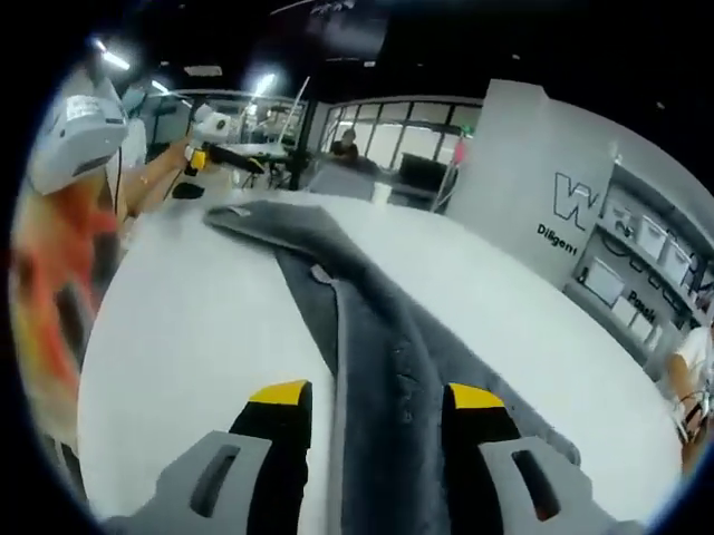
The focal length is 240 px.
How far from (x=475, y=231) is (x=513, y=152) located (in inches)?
43.96

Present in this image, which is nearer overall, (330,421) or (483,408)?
(483,408)

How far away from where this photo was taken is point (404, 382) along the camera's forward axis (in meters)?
0.195

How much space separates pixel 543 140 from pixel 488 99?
894mm

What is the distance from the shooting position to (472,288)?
0.448m

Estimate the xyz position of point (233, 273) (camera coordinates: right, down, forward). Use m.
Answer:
(-0.173, -0.005, 0.268)

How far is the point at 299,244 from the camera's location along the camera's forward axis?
0.367 metres

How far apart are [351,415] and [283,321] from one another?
119mm

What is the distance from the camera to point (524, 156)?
6.536ft

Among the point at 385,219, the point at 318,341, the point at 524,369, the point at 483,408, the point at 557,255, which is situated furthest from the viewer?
the point at 557,255

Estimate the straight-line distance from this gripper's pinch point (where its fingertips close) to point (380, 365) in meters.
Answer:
0.085

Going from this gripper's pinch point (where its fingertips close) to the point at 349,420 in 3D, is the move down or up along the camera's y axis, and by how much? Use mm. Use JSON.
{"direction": "down", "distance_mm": 50}

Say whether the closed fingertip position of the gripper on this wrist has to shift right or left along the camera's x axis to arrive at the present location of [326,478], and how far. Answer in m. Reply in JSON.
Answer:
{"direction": "left", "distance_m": 0.039}

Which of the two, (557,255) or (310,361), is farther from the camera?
(557,255)

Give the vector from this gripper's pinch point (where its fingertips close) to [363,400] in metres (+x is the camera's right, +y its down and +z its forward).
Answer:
(-0.016, 0.042, 0.043)

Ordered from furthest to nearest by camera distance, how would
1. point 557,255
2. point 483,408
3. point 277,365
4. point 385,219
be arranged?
point 557,255 > point 385,219 > point 277,365 > point 483,408

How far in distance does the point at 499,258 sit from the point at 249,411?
0.884 metres

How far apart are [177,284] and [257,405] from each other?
0.747ft

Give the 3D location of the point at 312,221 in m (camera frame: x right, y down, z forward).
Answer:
(-0.124, -0.125, 0.505)

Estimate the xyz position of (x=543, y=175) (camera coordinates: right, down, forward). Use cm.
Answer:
(189.8, -111.0, 187.8)

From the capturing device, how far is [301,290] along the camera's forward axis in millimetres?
277

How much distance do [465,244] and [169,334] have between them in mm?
814

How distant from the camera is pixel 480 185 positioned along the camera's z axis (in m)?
2.502

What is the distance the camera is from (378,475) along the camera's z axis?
0.384 feet

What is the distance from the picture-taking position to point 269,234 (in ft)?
1.228

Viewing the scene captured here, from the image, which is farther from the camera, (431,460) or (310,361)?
(310,361)

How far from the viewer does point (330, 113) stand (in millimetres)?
5605
